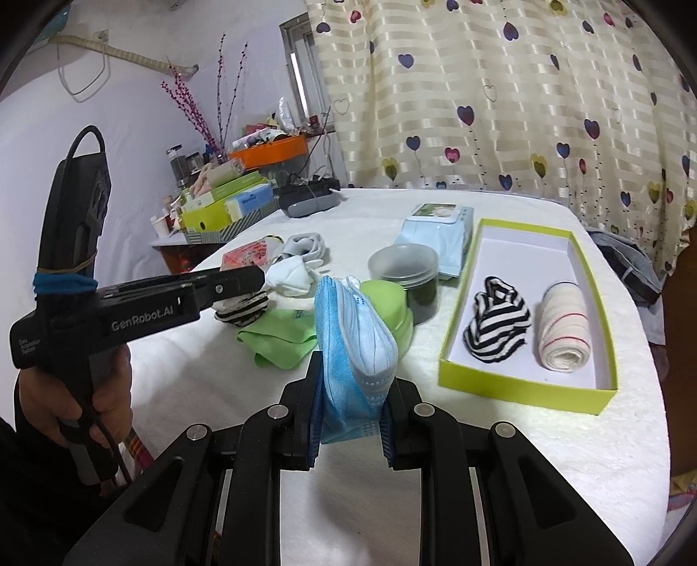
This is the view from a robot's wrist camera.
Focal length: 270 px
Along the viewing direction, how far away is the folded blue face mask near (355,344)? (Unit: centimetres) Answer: around 9.2 cm
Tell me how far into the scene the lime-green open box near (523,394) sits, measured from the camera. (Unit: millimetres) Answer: around 153 mm
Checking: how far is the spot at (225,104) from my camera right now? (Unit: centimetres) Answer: around 86.4 cm
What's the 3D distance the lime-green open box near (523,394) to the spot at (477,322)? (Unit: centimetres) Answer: around 7.2 cm
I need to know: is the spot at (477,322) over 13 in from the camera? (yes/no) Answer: no
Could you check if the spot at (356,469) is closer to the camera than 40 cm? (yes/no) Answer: yes
